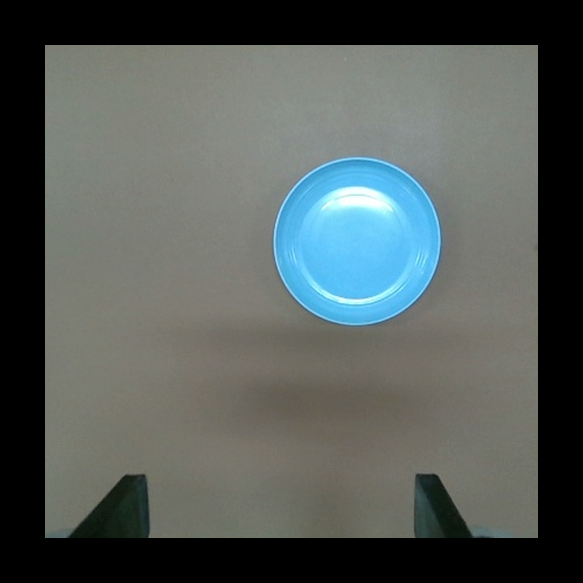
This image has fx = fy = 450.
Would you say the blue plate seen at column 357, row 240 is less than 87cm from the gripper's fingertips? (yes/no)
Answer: yes
